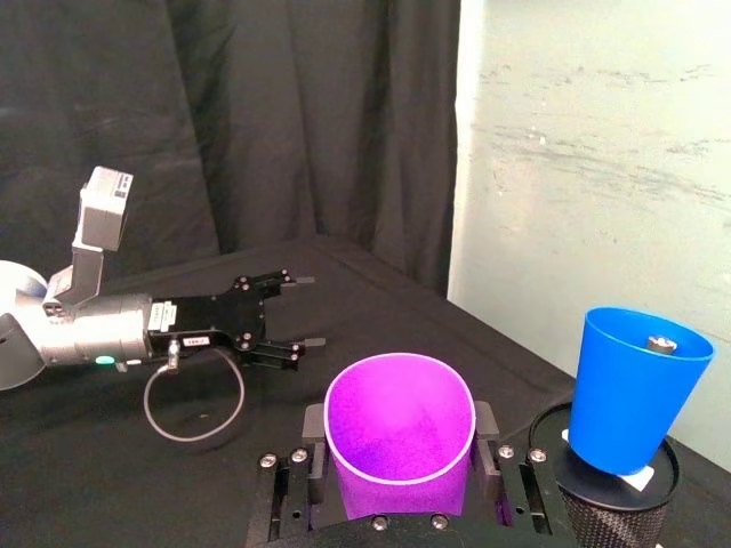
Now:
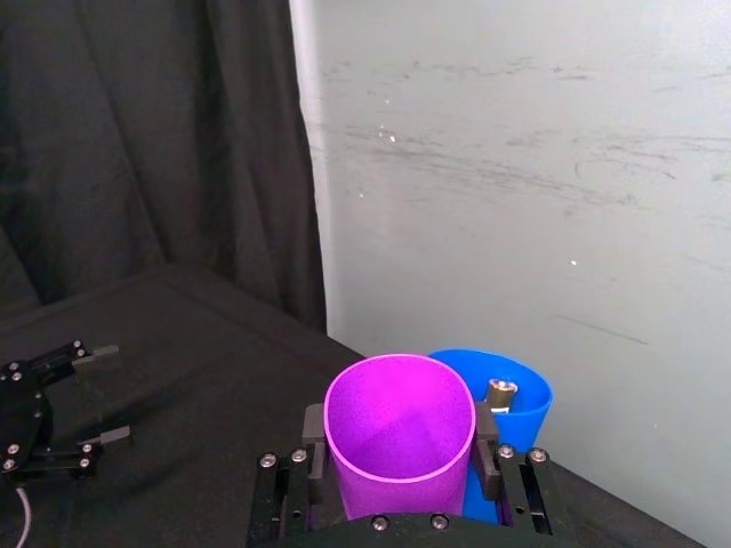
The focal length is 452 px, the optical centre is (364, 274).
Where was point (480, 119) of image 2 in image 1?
[641, 125]
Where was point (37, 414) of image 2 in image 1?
[261, 316]
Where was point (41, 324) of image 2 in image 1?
[221, 268]
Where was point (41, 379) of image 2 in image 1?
[261, 292]
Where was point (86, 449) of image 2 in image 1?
[295, 347]
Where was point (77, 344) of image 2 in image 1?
[284, 272]
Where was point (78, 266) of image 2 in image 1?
[250, 226]
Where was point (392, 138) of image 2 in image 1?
[542, 140]
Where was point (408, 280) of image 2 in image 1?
[536, 279]
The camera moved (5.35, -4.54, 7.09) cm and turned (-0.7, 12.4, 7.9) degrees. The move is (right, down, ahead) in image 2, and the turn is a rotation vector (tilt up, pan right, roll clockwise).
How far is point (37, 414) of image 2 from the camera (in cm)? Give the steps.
Match in image 1: (261, 316)
Lens distortion: small
Corrected for the turn = (261, 316) rotated by (0.7, -12.4, -7.9) degrees = (159, 335)
Parallax in x = 159 - 37 = 122 px
Pixels from centre = 159 - 364 = -205 px
Depth = (focal length × move right - pixels from centre × move ahead) / parallax = (452 × 5.35 - (-205) × 7.09) / 122 = (2418.2 - (-1453.45)) / 122 = 3871.65 / 122 = 31.7 cm
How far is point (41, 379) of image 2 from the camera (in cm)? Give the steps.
Match in image 1: (261, 292)
Lens distortion: small
Corrected for the turn = (261, 292) rotated by (0.7, -12.4, -7.9) degrees = (155, 310)
Parallax in x = 155 - 41 = 114 px
Pixels from centre = 155 - 364 = -209 px
Depth = (focal length × move right - pixels from centre × move ahead) / parallax = (452 × 5.35 - (-209) × 7.09) / 114 = (2418.2 - (-1481.81)) / 114 = 3900.01 / 114 = 34.2 cm
